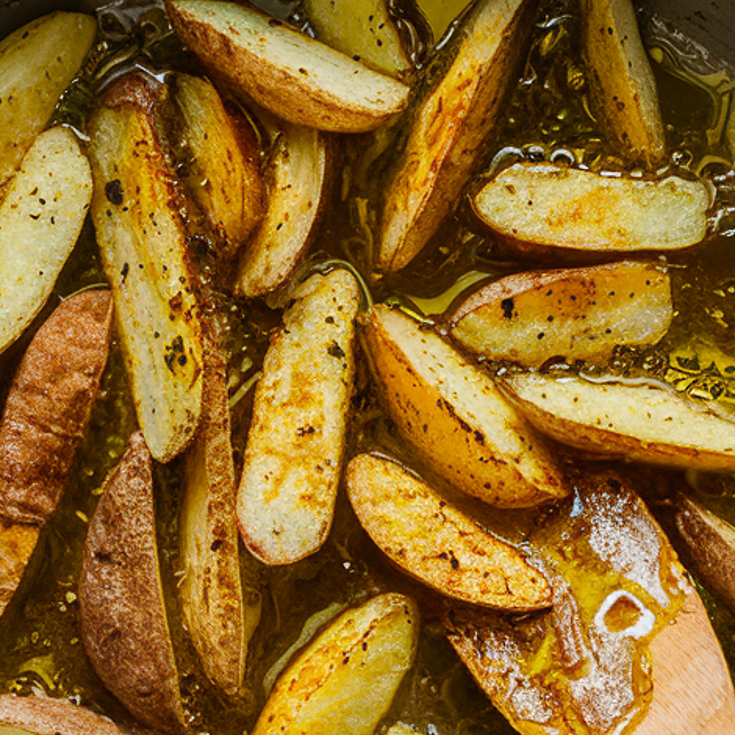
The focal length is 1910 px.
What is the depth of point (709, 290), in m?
0.404
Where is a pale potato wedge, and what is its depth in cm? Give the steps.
Location: (149, 261)
Endpoints: (122, 75), (174, 457)
Apparent size = √((174 - 122)² + (457 - 75)²) = 386 px
Real size ≈ 7.8 cm
Distance = focal length · real size / apparent size = 1910 · 7.8 / 386 = 38.6 cm
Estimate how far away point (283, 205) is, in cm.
39.3
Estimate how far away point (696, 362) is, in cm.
40.4
